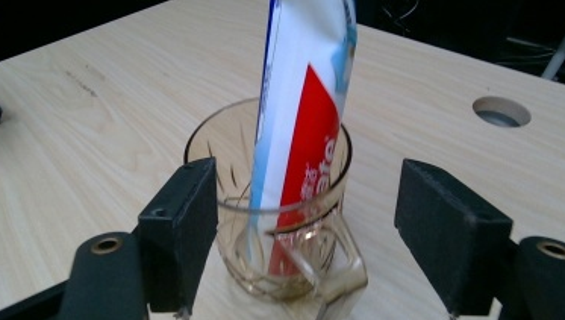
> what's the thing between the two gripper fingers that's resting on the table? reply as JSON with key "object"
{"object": "clear amber-tinted mug"}
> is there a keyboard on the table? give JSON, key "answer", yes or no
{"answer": "no"}
> Tell me the distance between the camera and the point at 129,85. Tell me briefly.
About 38.5cm.
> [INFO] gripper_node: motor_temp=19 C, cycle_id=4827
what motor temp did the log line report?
19 C
> depth of the tube at 303,88
Tell me briefly.
Roughly 14.2cm.
> So how far away from us is the point at 452,90 in this picture? Tell me briefly.
Somewhere near 34.5cm.
> Next: the mug at 258,270 or the point at 173,229, which is closer to the camera? Answer in a sentence.
The point at 173,229 is the nearer one.
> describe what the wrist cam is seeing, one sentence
Two black gripper fingers sit either side of a see-through amber mug with a red and white toothpaste-style tube standing in it, on a light wood-look table.
